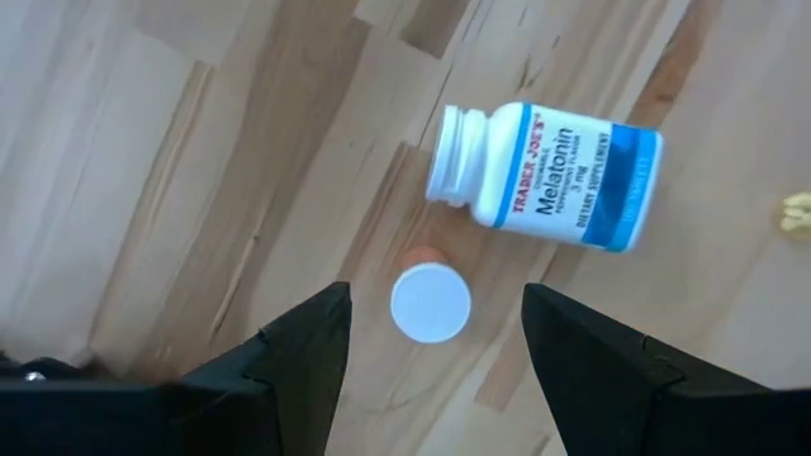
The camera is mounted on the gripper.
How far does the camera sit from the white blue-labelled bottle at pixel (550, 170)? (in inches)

Looks like 5.9 in.

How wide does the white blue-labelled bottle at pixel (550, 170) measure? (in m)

About 0.045 m, judging by the image.

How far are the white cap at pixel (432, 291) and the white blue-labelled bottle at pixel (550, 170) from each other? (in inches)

They're about 2.4 in apart.

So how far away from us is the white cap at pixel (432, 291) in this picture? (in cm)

The camera is 14.7 cm from the white cap at pixel (432, 291).

